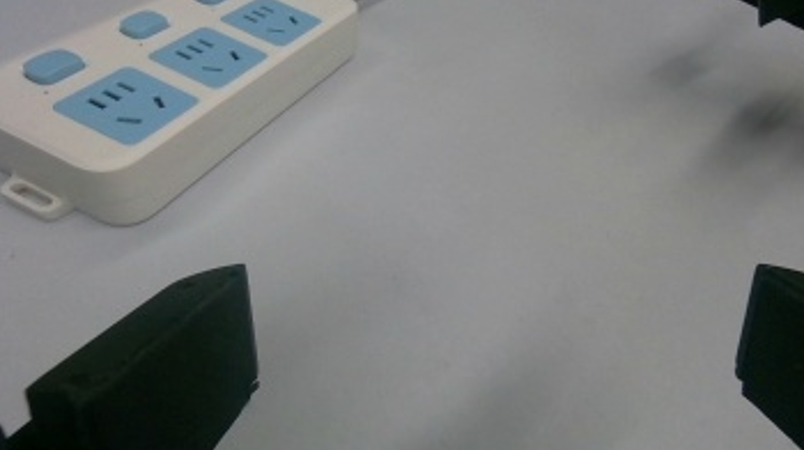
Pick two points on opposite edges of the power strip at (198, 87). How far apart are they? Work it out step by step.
Physical span ≈ 16.2 cm
Opposite edges: (5, 172), (354, 19)
Span in pixels = sqrt((354 - 5)^2 + (172 - 19)^2) = 381 px
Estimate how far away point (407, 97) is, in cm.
26.9
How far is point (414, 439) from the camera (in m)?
0.157
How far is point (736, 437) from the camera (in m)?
0.183
